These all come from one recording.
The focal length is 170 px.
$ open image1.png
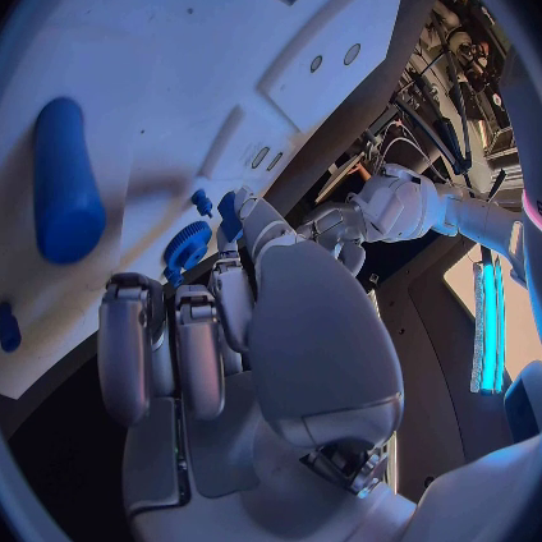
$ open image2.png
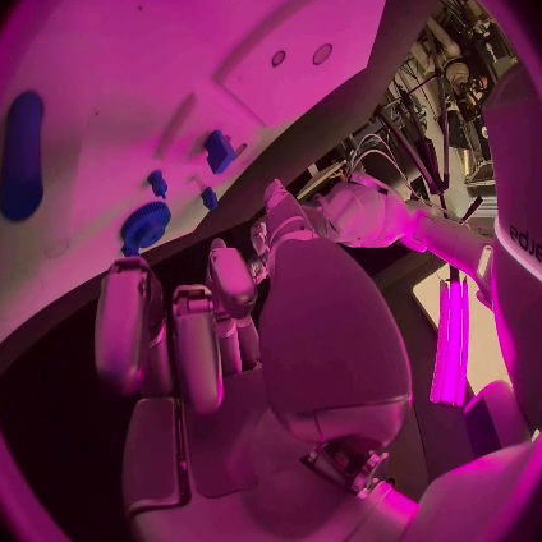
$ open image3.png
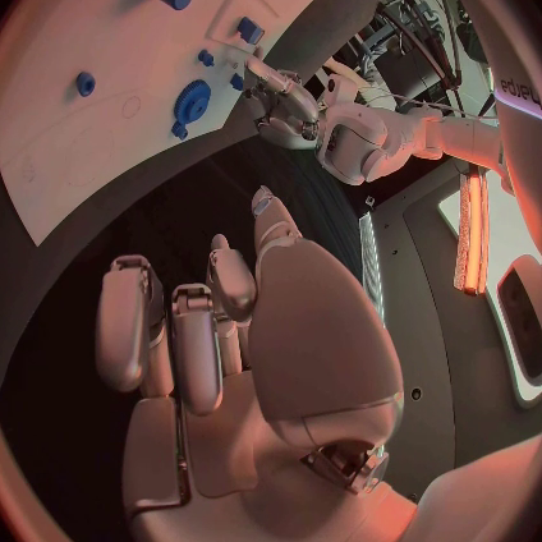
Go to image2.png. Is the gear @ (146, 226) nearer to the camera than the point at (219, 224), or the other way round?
Going with the gear @ (146, 226).
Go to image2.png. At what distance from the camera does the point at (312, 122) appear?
The point at (312, 122) sits about 10.0 inches away.
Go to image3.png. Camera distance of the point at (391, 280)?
Its depth is about 65.1 inches.
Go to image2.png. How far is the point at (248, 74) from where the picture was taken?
3.6 inches from the camera.
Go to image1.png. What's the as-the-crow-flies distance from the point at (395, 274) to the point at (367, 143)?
My estimate is 84.1 inches.
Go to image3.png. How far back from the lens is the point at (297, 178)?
That's 60.5 inches.
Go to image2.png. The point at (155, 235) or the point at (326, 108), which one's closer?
The point at (155, 235), by the look of it.
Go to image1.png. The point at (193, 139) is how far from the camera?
Maybe 3.5 inches.
